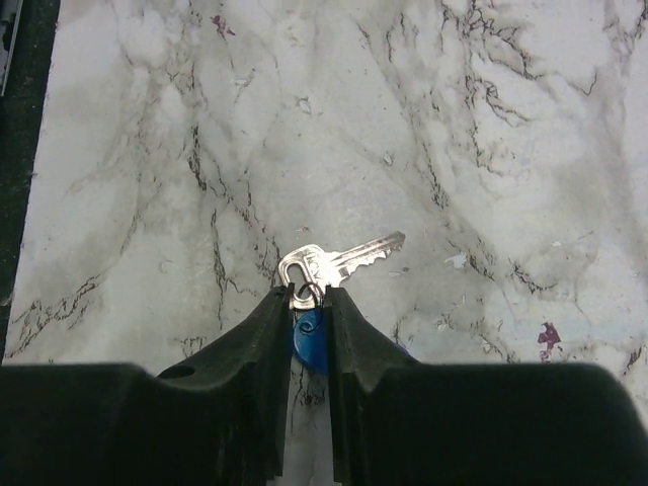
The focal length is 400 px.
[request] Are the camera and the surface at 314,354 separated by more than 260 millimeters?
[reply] No
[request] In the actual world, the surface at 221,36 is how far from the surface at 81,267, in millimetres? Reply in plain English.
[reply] A string stretched from the surface at 221,36 to the surface at 81,267 would measure 121 millimeters.
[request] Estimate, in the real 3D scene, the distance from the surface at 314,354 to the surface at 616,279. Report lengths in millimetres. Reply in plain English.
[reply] The straight-line distance between the surface at 314,354 and the surface at 616,279 is 130 millimeters.
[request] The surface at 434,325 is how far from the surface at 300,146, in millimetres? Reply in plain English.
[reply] Going straight from the surface at 300,146 to the surface at 434,325 covers 93 millimeters.
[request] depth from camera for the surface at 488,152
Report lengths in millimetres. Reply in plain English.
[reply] The z-distance from the camera to the surface at 488,152 is 177 millimeters.
